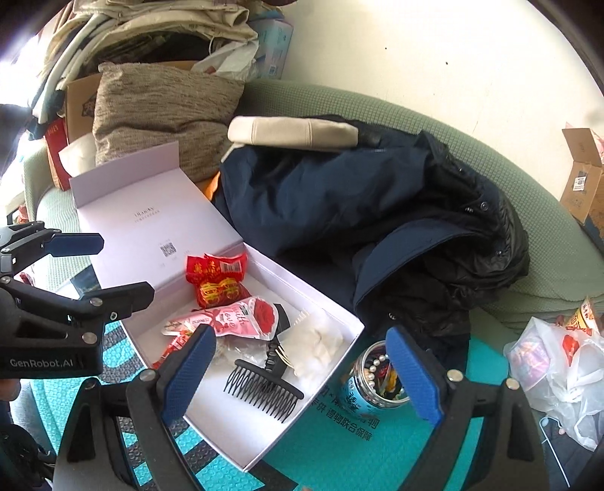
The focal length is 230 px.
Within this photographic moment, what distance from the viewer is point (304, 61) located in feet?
1.734

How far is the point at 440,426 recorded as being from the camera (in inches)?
1.73

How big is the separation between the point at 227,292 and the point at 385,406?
242 millimetres

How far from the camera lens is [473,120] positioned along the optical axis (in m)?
0.388

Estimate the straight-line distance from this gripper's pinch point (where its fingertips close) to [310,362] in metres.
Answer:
0.149

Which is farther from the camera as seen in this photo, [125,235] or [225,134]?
[225,134]

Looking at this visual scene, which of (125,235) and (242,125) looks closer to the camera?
(125,235)

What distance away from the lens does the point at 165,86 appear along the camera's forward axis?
30.3 cm

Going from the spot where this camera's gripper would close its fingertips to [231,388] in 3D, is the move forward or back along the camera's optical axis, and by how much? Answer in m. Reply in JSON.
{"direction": "forward", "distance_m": 0.090}

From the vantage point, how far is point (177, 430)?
173 millimetres

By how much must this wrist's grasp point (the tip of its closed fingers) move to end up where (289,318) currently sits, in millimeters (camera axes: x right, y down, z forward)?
(-18, 51, 191)

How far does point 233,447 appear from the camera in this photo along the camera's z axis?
0.174 meters

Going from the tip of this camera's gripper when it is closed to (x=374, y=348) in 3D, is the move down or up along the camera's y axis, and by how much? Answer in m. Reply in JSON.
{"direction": "down", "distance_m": 0.061}

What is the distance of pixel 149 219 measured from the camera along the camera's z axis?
292 mm

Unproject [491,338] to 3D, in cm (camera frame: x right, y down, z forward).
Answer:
(42.3, 18.0, 35.8)

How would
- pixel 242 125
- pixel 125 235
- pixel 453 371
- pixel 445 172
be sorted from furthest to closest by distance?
pixel 242 125, pixel 125 235, pixel 445 172, pixel 453 371

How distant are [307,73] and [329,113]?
0.260 meters

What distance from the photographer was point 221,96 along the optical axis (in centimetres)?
42.9

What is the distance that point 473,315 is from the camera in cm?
40.7

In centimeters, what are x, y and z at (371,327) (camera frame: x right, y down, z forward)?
(8.7, 8.8, 27.0)

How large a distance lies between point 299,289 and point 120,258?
0.257m

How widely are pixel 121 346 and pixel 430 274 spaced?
43.6 cm

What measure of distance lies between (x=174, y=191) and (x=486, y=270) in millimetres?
501

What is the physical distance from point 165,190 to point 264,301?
0.842 feet

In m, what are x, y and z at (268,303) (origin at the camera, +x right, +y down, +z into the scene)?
(-0.046, 0.063, 0.307)

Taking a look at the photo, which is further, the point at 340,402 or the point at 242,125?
the point at 242,125

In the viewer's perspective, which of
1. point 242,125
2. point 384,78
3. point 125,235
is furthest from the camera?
point 384,78
